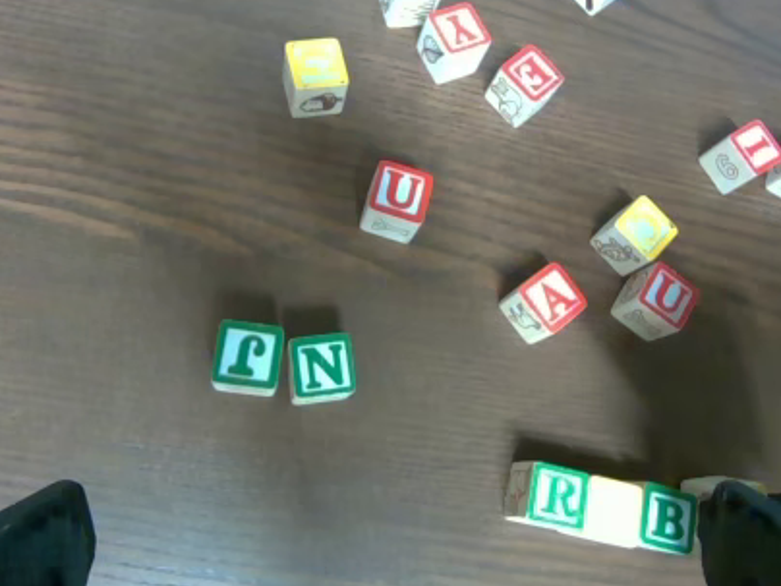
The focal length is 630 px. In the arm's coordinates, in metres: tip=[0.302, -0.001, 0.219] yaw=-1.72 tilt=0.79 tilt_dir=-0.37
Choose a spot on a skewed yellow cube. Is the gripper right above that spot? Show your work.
Skewed yellow cube: pixel (316, 70)
Where the gripper would land: (286, 501)
Gap right in the image ≈ 0.001 m
Gap up in the image ≈ 0.223 m
Image right, in the arm's axes = (cos(yaw), sin(yaw)) = (cos(-1.72), sin(-1.72)) = (-0.149, -0.989)
Image up, in the arm's axes = (-sin(yaw), cos(yaw)) = (0.989, -0.149)
Move = gap right × image right + gap up × image up = 0.001 × (-0.149, -0.989) + 0.223 × (0.989, -0.149) = (0.220, -0.034) m
New position = tip + move = (0.302, -0.001) + (0.220, -0.034) = (0.522, -0.035) m
Length of the move = √(0.220² + (-0.034)²) = 0.223 m
Lined up (within 0.02 m)? 0.223 ≥ 0.02, so no
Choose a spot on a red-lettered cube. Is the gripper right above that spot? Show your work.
Red-lettered cube: pixel (544, 304)
Where the gripper would land: (286, 501)
Gap right in the image ≈ 0.127 m
Gap up in the image ≈ 0.100 m
Image right, in the arm's axes = (cos(yaw), sin(yaw)) = (cos(-1.72), sin(-1.72)) = (-0.149, -0.989)
Image up, in the arm's axes = (-sin(yaw), cos(yaw)) = (0.989, -0.149)
Move = gap right × image right + gap up × image up = 0.127 × (-0.149, -0.989) + 0.100 × (0.989, -0.149) = (0.080, -0.141) m
New position = tip + move = (0.302, -0.001) + (0.080, -0.141) = (0.382, -0.142) m
Length of the move = √(0.080² + (-0.141)²) = 0.162 m
Lined up (within 0.02 m)? 0.162 ≥ 0.02, so no
